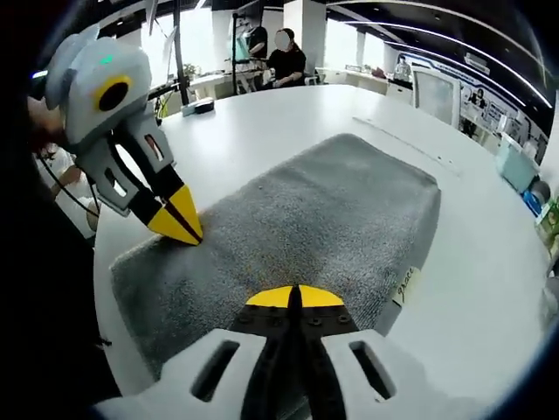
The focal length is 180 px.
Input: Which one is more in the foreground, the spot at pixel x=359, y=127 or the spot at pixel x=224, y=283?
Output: spot at pixel x=224, y=283
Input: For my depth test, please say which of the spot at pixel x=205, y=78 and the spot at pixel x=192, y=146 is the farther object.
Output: spot at pixel x=205, y=78
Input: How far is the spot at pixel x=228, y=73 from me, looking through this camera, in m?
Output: 1.886
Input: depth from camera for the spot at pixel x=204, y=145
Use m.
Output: 0.296
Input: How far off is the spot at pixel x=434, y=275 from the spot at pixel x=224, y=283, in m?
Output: 0.179
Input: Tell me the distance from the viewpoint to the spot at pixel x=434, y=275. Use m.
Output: 0.120
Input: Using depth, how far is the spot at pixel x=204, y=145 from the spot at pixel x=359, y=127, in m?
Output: 0.316
